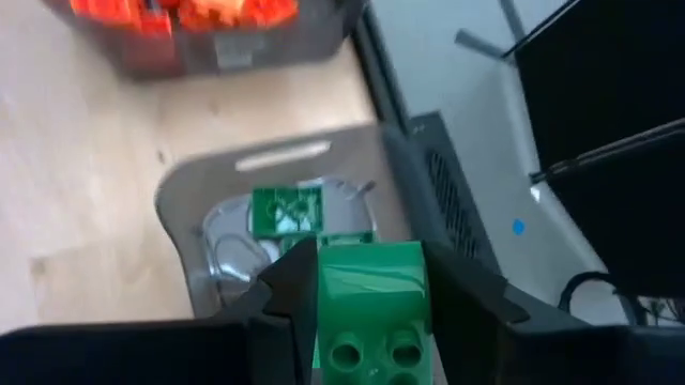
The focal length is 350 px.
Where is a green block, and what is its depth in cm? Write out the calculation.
Location: (286, 206)
Edge pixels: (252, 212), (322, 212)
Span in pixels = 322 - 252 = 70 px
Physical span ~ 4.7 cm
Distance = focal length * physical span / span in pixels = 350 * 4.7 / 70 = 23.5 cm
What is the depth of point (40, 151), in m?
0.23
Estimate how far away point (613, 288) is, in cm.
129.9
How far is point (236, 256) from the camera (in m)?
0.24
